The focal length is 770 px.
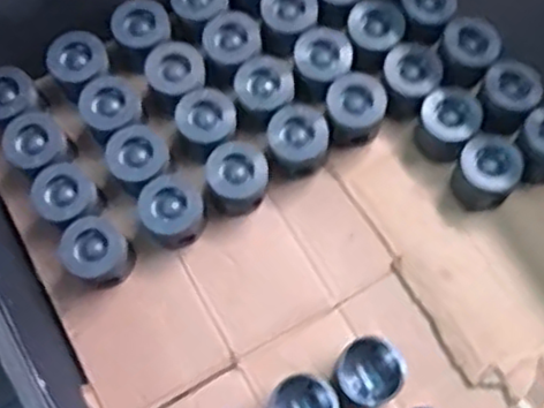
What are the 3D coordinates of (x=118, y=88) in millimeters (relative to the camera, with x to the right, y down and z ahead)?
(-219, -165, 1097)

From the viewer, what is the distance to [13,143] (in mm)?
1079

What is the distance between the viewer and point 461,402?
3.337 ft

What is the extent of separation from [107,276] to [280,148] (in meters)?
0.29

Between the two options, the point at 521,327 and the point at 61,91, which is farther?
the point at 61,91

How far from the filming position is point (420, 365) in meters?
1.04

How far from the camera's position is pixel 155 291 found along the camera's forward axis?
107.9 centimetres

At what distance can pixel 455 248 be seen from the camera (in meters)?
1.08

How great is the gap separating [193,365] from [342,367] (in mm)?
206

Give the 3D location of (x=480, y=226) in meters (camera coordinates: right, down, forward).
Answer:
(0.297, 0.032, 1.095)

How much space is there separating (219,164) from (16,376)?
1.413ft

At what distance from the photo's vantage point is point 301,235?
1110 millimetres

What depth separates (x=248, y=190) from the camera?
105.9cm

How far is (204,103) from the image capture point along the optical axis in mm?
1091

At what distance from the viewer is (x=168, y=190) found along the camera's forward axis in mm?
1047

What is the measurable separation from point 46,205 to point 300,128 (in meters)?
0.37

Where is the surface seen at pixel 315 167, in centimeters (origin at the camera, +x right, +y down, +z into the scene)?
(6.3, -5.3, 111.5)

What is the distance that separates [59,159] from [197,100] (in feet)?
0.69

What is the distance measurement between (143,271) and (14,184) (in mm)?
229

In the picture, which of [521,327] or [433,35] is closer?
[521,327]

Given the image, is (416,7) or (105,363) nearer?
(105,363)
